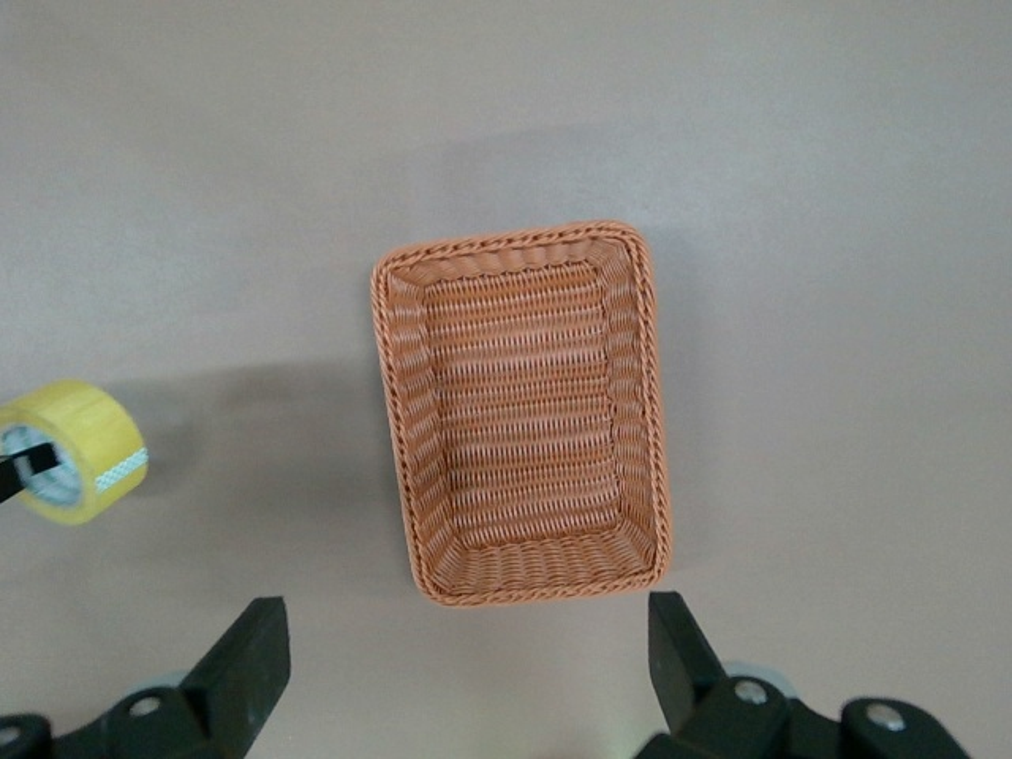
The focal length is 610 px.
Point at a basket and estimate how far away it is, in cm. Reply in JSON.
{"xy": [517, 339], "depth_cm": 59.1}
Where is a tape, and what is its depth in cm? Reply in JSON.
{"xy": [71, 415], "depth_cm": 41.8}
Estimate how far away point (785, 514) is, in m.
0.61
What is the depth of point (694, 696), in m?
0.11
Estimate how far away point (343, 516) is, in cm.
62.9
